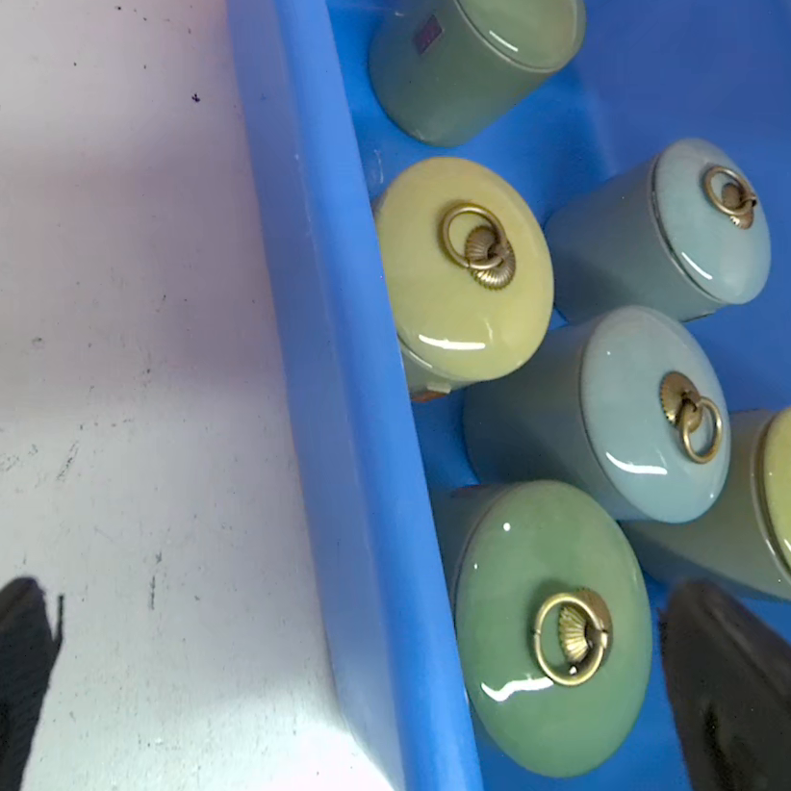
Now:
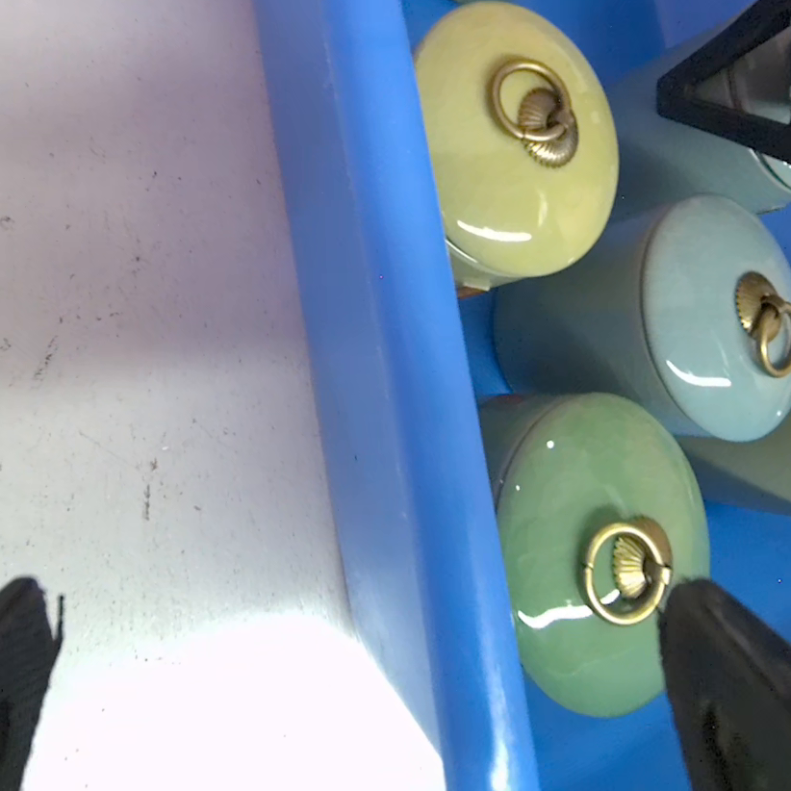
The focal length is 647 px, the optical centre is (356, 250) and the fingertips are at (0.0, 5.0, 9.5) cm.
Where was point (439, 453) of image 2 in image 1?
[397, 526]
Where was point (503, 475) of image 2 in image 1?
[462, 554]
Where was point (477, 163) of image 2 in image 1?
[432, 287]
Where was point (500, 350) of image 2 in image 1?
[469, 446]
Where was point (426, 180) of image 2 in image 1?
[387, 308]
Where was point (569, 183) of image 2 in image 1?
[510, 301]
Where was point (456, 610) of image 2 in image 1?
[414, 666]
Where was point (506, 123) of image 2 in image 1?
[454, 255]
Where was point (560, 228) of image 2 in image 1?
[504, 339]
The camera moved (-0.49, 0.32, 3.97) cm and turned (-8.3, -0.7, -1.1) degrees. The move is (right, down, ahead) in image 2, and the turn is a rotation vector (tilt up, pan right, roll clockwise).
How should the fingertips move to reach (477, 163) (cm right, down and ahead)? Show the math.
In image 1: (432, 287)
Lens distortion: small
With the camera's turn undone = (432, 287) rotated by (8.3, 0.7, 1.1) degrees = (440, 195)
Parallax in x = 440 - 477 = -37 px
Pixels from centre = 440 - 356 = 84 px
Depth = (focal length * move right - pixels from centre * move ahead) / parallax = (647 * (-0.49) - 84 * 3.97) / (-37) = (-317.03 - 333.48) / (-37) = -650.51 / (-37) = 17.6 cm
Right of the camera ~ 3.3 cm
Down from the camera ~ -2.2 cm
Offset = (right, down, depth) - fingertips = (3.3, -2.2, 17.6) - (0.0, 5.0, 9.5) = (3.3, -7.2, 8.1) cm
If I closed now, would that point be between the fingertips? no
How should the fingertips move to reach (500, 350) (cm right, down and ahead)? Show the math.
In image 1: (469, 446)
Lens distortion: small
With the camera's turn undone = (469, 446) rotated by (8.3, 0.7, 1.1) degrees = (471, 350)
Parallax in x = 471 - 500 = -29 px
Pixels from centre = 471 - 356 = 115 px
Depth = (focal length * move right - pixels from centre * move ahead) / parallax = (647 * (-0.49) - 115 * 3.97) / (-29) = (-317.03 - 456.55) / (-29) = -773.58 / (-29) = 26.7 cm
Right of the camera ~ 6.0 cm
Down from the camera ~ 3.9 cm
Offset = (right, down, depth) - fingertips = (6.0, 3.9, 26.7) - (0.0, 5.0, 9.5) = (6.0, -1.1, 17.2) cm
If I closed now, would that point be between the fingertips? no
